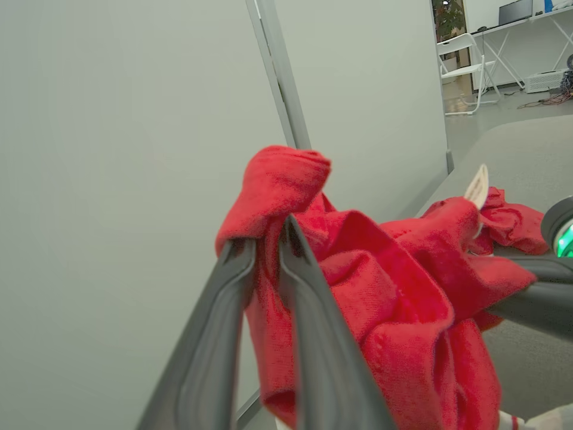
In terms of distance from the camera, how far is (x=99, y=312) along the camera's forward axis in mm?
449

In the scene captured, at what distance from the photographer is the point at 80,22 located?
0.40m

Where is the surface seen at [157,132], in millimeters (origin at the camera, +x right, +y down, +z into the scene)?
(-231, -148, 497)

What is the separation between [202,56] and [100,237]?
0.39 metres

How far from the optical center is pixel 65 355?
0.42m

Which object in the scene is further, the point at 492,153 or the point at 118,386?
the point at 492,153

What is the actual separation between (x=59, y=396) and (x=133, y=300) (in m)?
0.18

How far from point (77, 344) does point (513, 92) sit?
4262 millimetres

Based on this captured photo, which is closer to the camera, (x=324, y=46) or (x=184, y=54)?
(x=184, y=54)

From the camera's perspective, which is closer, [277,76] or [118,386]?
[118,386]

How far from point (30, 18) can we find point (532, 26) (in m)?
4.14

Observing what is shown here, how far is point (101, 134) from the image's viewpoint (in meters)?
0.43

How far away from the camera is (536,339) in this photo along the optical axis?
413mm

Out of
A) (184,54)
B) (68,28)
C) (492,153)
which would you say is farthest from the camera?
(492,153)

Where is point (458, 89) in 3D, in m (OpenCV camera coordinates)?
(1.976, -1.447, 3.432)

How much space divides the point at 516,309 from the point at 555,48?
13.419ft

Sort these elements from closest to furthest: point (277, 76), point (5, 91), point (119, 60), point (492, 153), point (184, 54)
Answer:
point (5, 91) < point (119, 60) < point (184, 54) < point (277, 76) < point (492, 153)

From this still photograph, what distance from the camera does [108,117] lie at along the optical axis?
17.14 inches

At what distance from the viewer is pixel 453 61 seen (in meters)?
3.16

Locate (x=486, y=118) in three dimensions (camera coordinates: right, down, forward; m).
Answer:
(1.828, -0.887, 2.763)

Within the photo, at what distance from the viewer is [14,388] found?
0.37 m

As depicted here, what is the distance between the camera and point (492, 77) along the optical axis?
3.35 m

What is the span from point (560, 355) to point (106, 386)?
67.4 centimetres
